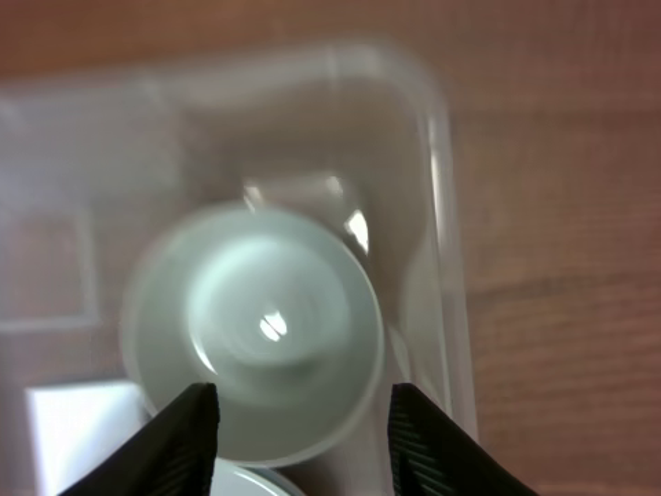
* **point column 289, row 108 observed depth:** 27 cm
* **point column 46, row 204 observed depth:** 27 cm
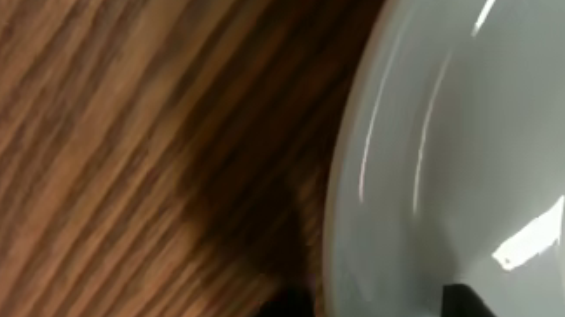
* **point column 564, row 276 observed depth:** 9 cm
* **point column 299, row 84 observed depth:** 9 cm
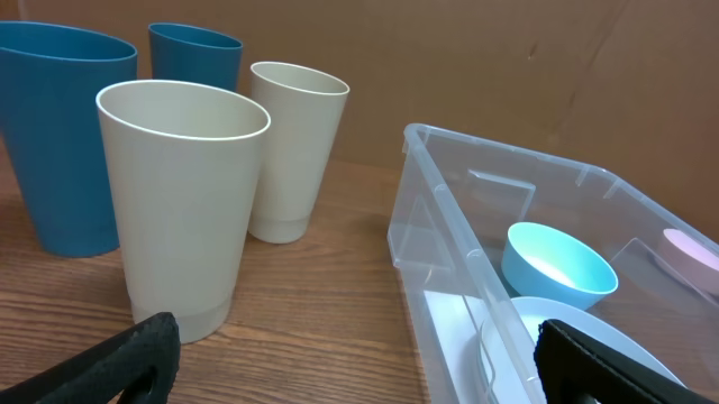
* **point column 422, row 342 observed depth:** 30 cm
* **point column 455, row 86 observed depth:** 57 cm
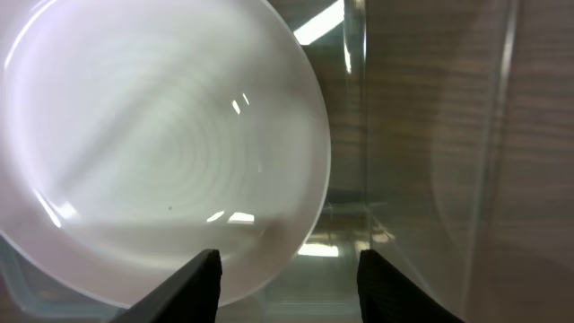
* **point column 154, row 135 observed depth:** 15 cm
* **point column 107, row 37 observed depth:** 14 cm
